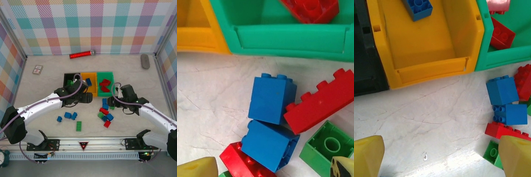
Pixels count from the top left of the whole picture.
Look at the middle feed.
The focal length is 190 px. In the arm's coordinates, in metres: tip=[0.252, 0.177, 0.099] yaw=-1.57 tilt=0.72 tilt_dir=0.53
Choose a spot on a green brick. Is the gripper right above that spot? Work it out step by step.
Green brick: pixel (329, 147)
Spot straight below the gripper: (304, 150)
Offset right in the image: about 0.017 m
Offset up in the image: about 0.000 m
Image right, in the arm's axes = (cos(yaw), sin(yaw)) = (cos(-1.57), sin(-1.57)) = (0.001, -1.000)
Image up, in the arm's axes = (-sin(yaw), cos(yaw)) = (1.000, 0.001)
Move = offset right * image right + offset up * image up = 0.017 * (0.001, -1.000) + 0.000 * (1.000, 0.001) = (0.000, -0.017) m
New position = tip + move = (0.252, 0.177) + (0.000, -0.017) = (0.252, 0.160) m
Distance to move = sqrt(0.000^2 + (-0.017)^2) = 0.017 m
Lined up (within 0.02 m)? 0.017 < 0.02, so yes
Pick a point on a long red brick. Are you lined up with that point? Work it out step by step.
Long red brick: pixel (324, 100)
Spot straight below the gripper: (304, 150)
Offset right in the image: about 0.018 m
Offset up in the image: about 0.038 m
Image right, in the arm's axes = (cos(yaw), sin(yaw)) = (cos(-1.57), sin(-1.57)) = (0.001, -1.000)
Image up, in the arm's axes = (-sin(yaw), cos(yaw)) = (1.000, 0.001)
Move = offset right * image right + offset up * image up = 0.018 * (0.001, -1.000) + 0.038 * (1.000, 0.001) = (0.038, -0.018) m
New position = tip + move = (0.252, 0.177) + (0.038, -0.018) = (0.290, 0.159) m
Distance to move = sqrt(0.038^2 + (-0.018)^2) = 0.042 m
Lined up (within 0.02 m)? 0.042 >= 0.02, so no
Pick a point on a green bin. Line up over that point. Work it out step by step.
Green bin: pixel (301, 34)
Spot straight below the gripper: (304, 150)
Offset right in the image: about 0.006 m
Offset up in the image: about 0.088 m
Image right, in the arm's axes = (cos(yaw), sin(yaw)) = (cos(-1.57), sin(-1.57)) = (0.001, -1.000)
Image up, in the arm's axes = (-sin(yaw), cos(yaw)) = (1.000, 0.001)
Move = offset right * image right + offset up * image up = 0.006 * (0.001, -1.000) + 0.088 * (1.000, 0.001) = (0.088, -0.006) m
New position = tip + move = (0.252, 0.177) + (0.088, -0.006) = (0.340, 0.171) m
Distance to move = sqrt(0.088^2 + (-0.006)^2) = 0.088 m
Lined up before moving (within 0.02 m)? 0.088 >= 0.02, so no
